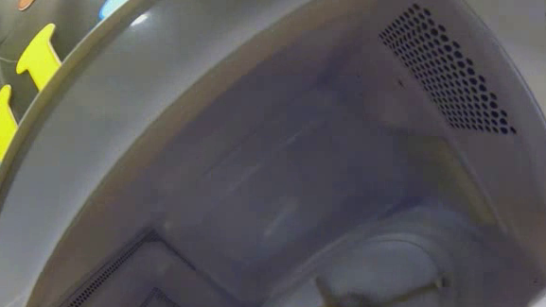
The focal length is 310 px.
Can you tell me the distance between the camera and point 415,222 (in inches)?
8.20

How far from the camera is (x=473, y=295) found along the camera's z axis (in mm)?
119

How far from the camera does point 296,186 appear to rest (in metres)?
0.263

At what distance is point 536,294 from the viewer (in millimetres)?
89

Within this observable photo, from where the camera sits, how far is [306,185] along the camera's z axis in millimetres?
261

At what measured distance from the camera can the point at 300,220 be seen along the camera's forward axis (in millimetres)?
269
